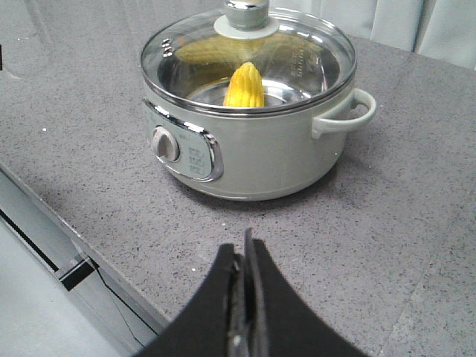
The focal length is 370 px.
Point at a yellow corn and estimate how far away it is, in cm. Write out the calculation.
Pixel: (245, 88)
Edges: (229, 84), (261, 84)
Apparent size = 261 - 229 = 32 px
Actual size ≈ 3.9 cm
Depth = focal length · actual size / apparent size = 370 · 3.9 / 32 = 45.1 cm
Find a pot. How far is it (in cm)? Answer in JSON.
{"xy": [263, 152], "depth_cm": 35.3}
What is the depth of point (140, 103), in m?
0.590
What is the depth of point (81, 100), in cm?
59.8
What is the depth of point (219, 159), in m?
0.358
